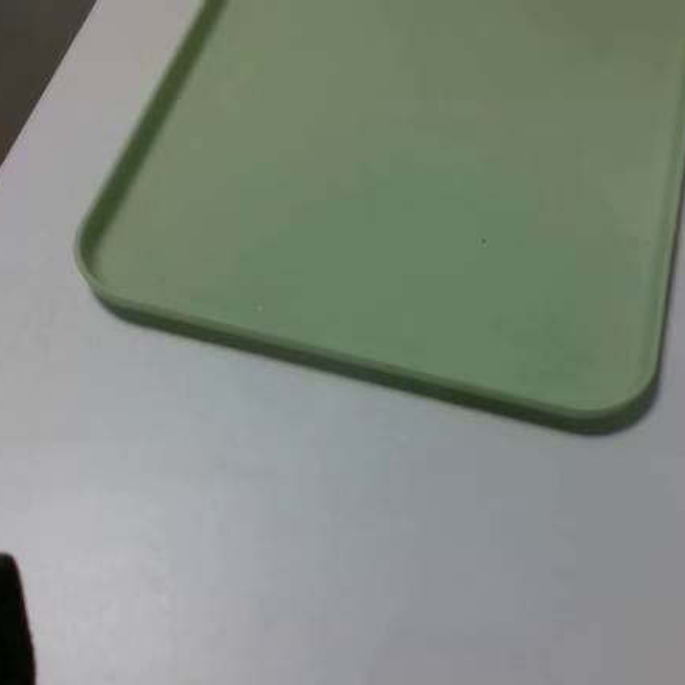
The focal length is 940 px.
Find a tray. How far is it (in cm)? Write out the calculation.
Position in the image: (424, 187)
Edge pixels: (128, 144), (677, 220)
Apparent size = sqrt((677 - 128)**2 + (220 - 144)**2) = 554 px
Real size ~ 27.0 cm
Depth = focal length * real size / apparent size = 940 * 27.0 / 554 = 45.8 cm
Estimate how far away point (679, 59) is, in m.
0.517
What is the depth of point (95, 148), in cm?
48.4
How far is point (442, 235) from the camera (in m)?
0.451
